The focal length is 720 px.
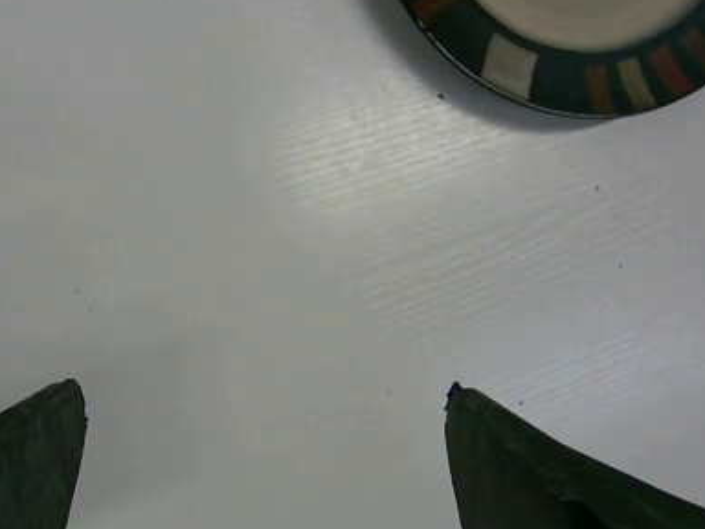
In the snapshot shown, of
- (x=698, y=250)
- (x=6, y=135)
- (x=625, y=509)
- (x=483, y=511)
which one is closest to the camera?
(x=625, y=509)

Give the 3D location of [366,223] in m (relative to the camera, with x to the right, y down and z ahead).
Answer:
(0.006, -0.020, 0.359)

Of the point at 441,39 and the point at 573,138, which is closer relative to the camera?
the point at 441,39

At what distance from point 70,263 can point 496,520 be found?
10.50 inches

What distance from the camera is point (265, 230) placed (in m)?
0.348

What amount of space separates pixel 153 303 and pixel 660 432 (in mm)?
284

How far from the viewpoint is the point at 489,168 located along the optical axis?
0.371 m

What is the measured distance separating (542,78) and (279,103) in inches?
4.91

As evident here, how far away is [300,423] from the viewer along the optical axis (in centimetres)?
36.0

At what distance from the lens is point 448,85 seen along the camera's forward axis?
36.3 centimetres

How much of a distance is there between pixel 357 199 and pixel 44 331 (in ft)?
0.532

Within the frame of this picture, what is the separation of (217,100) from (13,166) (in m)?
0.098

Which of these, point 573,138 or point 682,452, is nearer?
point 573,138

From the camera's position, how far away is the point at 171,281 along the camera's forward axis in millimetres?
340

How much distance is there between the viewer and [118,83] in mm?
328

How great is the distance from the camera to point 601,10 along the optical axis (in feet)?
1.205

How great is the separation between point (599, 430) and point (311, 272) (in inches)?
7.19

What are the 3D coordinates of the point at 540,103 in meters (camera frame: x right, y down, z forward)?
(0.087, -0.075, 0.349)

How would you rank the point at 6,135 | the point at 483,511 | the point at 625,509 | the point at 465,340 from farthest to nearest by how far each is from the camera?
1. the point at 465,340
2. the point at 6,135
3. the point at 483,511
4. the point at 625,509

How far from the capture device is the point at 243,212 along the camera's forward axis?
0.345 metres

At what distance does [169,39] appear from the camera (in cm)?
33.1

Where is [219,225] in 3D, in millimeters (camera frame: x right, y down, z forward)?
(-64, -19, 343)
